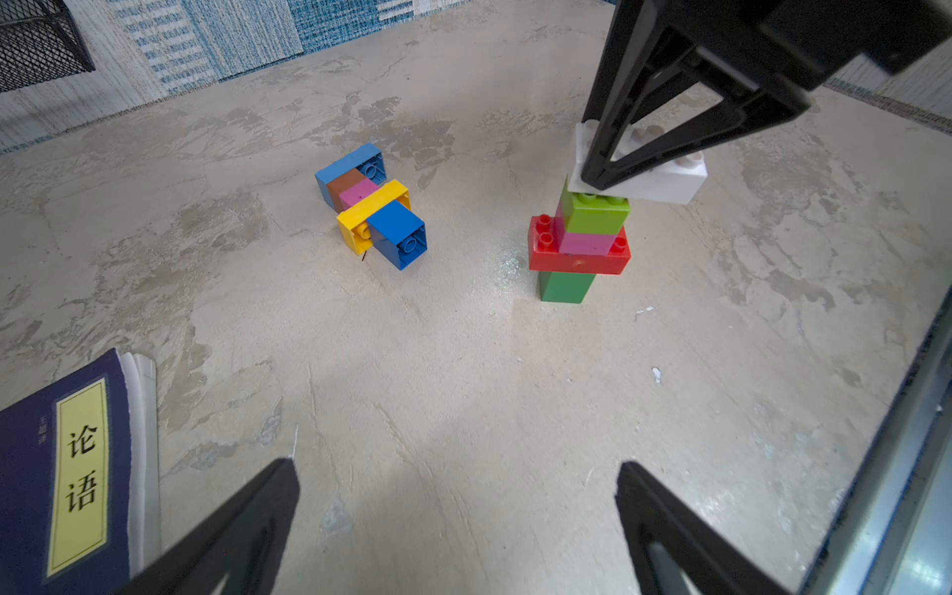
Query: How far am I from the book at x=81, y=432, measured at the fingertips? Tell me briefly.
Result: 24.8 cm, roughly.
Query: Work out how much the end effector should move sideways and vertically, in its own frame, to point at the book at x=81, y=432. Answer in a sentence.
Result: The in-plane displacement from the gripper axis to the book at x=81, y=432 amounts to 22.4 cm to the left and 7.3 cm down.
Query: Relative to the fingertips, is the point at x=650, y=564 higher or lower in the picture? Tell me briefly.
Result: The point at x=650, y=564 is lower in the picture.
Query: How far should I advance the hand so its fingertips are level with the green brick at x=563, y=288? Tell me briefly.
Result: Close to 15.6 cm.
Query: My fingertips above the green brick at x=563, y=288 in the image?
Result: No.
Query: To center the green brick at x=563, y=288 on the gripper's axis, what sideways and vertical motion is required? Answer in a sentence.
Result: It's 7.5 cm to the right and 2.3 cm down in the gripper's frame.
